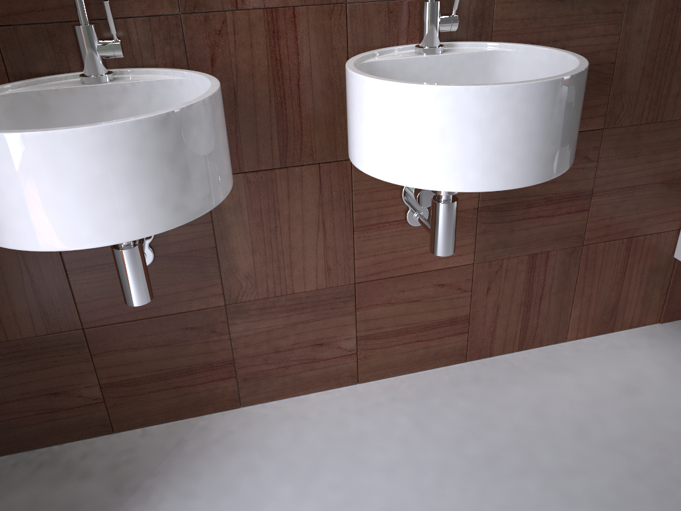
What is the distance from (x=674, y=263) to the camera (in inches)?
66.4

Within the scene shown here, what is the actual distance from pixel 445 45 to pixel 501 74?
0.13 metres

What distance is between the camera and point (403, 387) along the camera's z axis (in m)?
1.58

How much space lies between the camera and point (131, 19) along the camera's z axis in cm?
107

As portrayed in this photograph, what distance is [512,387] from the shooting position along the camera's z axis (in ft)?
5.13

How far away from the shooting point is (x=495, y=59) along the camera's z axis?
119cm

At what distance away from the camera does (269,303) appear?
1.41 meters

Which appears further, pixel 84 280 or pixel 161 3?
pixel 84 280

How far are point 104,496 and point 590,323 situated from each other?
1355mm

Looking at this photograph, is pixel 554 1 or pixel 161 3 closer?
pixel 161 3

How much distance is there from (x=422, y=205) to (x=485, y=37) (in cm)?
38

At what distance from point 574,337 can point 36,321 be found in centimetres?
142

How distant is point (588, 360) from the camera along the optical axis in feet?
5.40

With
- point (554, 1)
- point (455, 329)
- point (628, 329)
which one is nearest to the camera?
point (554, 1)

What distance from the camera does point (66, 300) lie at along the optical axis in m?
1.28

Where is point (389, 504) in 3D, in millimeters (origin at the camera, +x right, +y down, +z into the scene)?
(104, 530, 1255)

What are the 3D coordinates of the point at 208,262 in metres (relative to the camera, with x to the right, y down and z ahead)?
(-0.30, 0.02, 1.32)

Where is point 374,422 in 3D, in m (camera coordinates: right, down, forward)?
(0.08, 0.42, 1.47)

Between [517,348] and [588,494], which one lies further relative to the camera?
[517,348]

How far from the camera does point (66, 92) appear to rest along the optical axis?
1020 mm

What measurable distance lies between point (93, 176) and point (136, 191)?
0.19 feet

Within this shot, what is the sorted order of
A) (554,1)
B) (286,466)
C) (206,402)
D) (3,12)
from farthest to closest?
1. (206,402)
2. (286,466)
3. (554,1)
4. (3,12)

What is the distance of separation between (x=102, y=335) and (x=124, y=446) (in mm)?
297
